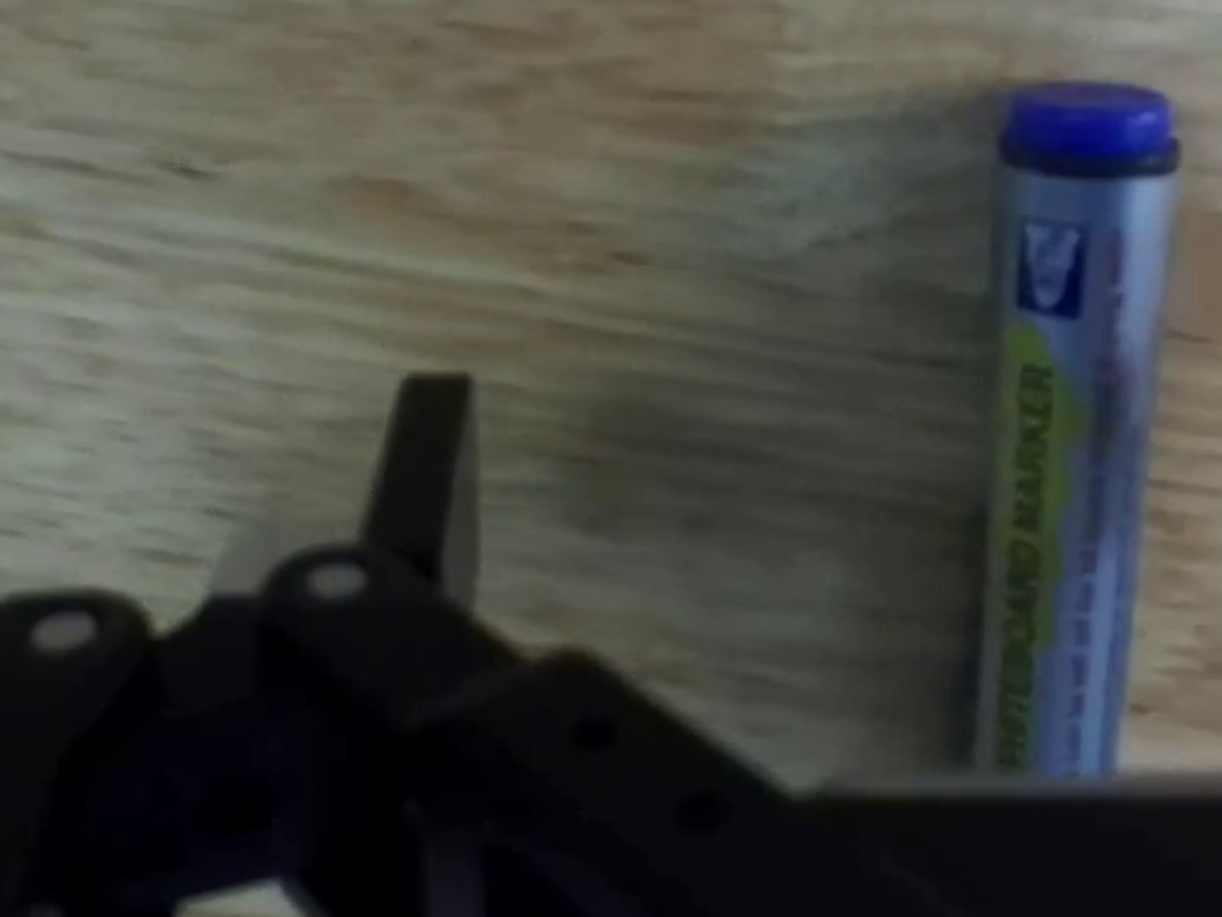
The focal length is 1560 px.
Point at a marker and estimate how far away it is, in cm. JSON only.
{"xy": [1074, 444], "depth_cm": 16.8}
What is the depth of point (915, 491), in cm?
18.9
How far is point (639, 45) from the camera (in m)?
0.173
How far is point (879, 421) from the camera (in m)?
0.187
